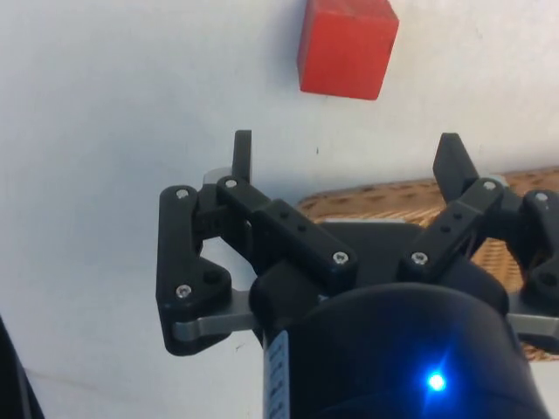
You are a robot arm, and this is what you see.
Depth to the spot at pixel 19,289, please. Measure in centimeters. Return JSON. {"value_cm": 49.6}
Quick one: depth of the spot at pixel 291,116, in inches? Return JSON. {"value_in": 15.2}
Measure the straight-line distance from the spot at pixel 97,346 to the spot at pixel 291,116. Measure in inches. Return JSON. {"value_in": 13.0}
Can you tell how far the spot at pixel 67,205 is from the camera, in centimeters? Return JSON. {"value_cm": 43.5}
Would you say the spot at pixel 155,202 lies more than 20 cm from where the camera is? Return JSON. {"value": true}
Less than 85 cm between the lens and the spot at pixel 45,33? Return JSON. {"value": true}
